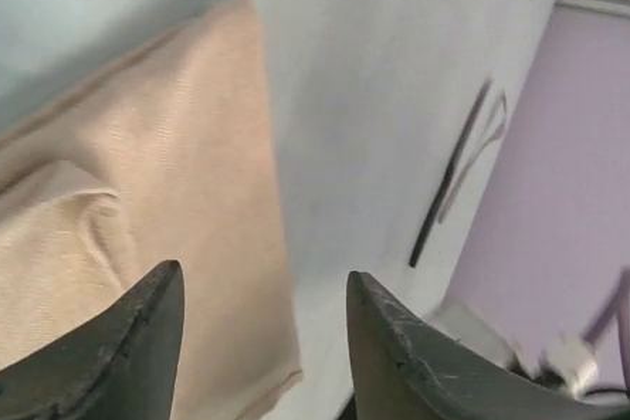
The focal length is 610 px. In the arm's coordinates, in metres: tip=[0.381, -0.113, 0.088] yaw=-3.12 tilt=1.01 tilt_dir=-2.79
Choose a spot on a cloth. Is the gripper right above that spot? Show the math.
Cloth: at (124, 183)
Where the gripper would land: (84, 202)
Error right in the picture ≈ 0.020 m
Error up in the picture ≈ -0.006 m (as if seen from straight overhead; perspective puts the point's pixel above the landing spot)
Picture right, in the arm's axes = (cos(yaw), sin(yaw)) = (cos(-3.12), sin(-3.12)) = (-1.000, -0.022)
Picture up, in the arm's axes = (-sin(yaw), cos(yaw)) = (0.022, -1.000)
Move = error right * picture right + error up * picture up = 0.020 * (-1.000, -0.022) + (-0.006) * (0.022, -1.000) = (-0.020, 0.006) m
Target = tip + move = (0.381, -0.113) + (-0.020, 0.006) = (0.361, -0.107) m
Distance to move = sqrt((-0.020)^2 + 0.006^2) = 0.021 m
Lined up (within 0.02 m)? 0.021 >= 0.02, so no
